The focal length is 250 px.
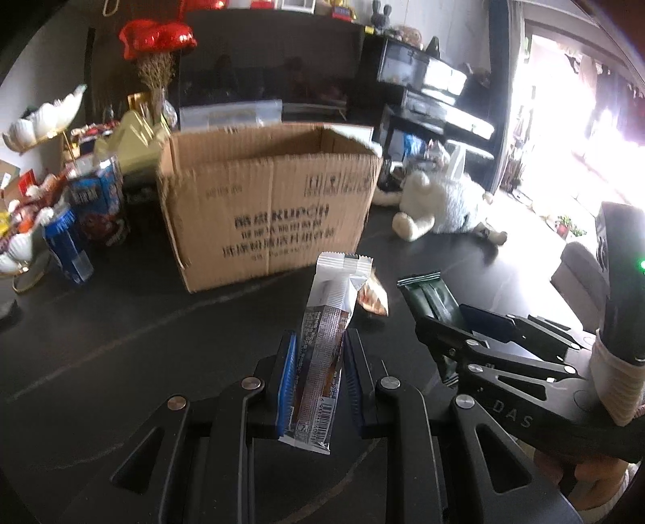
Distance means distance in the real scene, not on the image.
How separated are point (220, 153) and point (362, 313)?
28.1 cm

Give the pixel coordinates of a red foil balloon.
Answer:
(156,37)

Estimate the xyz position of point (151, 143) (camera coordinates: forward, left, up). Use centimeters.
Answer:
(32.4, 30.2, 23.5)

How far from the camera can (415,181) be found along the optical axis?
1.344 ft

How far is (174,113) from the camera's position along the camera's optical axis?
1051 millimetres

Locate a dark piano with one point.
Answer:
[435,96]

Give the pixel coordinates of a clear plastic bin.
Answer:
[229, 114]

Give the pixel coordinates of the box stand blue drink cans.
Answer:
[65, 249]

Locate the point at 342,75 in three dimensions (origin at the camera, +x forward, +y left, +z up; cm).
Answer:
(130.1, -15.6, 137.0)

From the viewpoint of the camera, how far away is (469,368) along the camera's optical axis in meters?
0.089

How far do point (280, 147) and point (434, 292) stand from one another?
289mm

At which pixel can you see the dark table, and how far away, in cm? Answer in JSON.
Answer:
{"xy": [120, 342], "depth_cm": 19.9}

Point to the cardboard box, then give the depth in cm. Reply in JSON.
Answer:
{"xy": [265, 201], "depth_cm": 22.4}

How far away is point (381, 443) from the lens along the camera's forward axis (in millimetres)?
177

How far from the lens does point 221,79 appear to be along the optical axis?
1.063 meters

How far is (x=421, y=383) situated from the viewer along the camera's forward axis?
0.727 ft

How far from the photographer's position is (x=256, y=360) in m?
0.222

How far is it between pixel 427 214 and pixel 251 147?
32.0cm

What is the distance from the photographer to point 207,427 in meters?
0.061

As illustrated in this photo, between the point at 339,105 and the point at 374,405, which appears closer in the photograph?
the point at 374,405

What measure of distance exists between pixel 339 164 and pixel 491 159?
2207mm

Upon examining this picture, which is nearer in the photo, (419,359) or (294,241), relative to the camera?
(419,359)

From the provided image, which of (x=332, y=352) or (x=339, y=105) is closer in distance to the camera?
(x=332, y=352)
